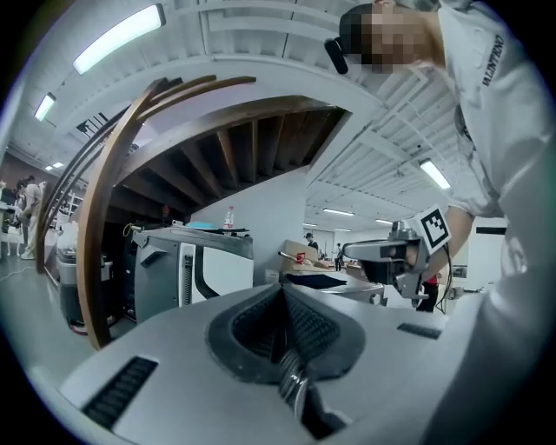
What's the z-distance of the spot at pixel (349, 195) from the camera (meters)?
From the viewpoint of this photo, the spot at pixel (349, 195) is 3.38 m away.
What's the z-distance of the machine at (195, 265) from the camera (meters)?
From the viewpoint of this photo, the machine at (195, 265) is 0.53 m away.
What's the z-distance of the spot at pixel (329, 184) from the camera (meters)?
From the viewpoint of this photo, the spot at pixel (329, 184) is 2.98 m away.
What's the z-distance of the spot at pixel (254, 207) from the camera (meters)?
From the viewpoint of this photo, the spot at pixel (254, 207) is 1.96 m away.
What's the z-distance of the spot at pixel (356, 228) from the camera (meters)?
From the viewpoint of this photo, the spot at pixel (356, 228) is 4.73 m away.
